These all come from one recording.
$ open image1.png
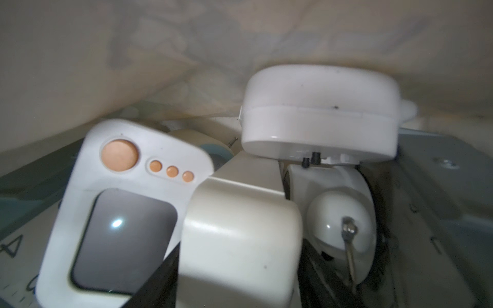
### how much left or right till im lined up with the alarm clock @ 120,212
6.3 cm left

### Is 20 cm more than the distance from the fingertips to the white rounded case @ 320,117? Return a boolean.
true

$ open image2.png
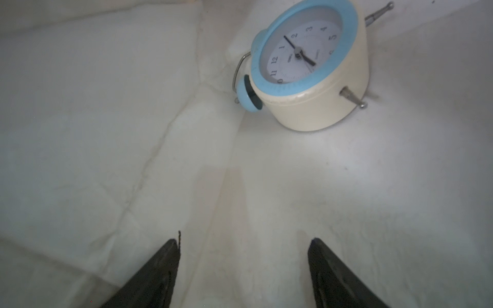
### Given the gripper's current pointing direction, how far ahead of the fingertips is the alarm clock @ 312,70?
7.0 cm

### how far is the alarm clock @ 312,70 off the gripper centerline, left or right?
4.7 cm right

